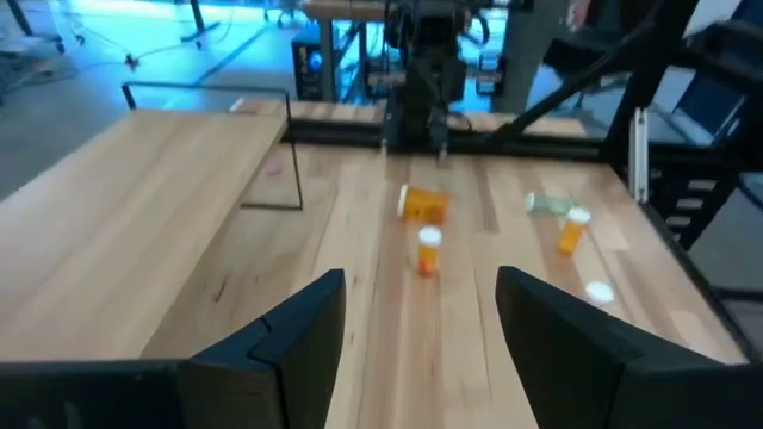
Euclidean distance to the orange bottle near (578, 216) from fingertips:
44.7 centimetres.
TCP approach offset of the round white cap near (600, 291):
24.4 centimetres.
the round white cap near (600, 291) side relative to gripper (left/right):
Right.
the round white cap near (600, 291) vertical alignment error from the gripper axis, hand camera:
Down 14.7 centimetres.
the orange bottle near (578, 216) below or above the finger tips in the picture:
Above.
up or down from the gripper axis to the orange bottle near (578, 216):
Down.
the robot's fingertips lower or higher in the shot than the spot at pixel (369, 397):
Higher.
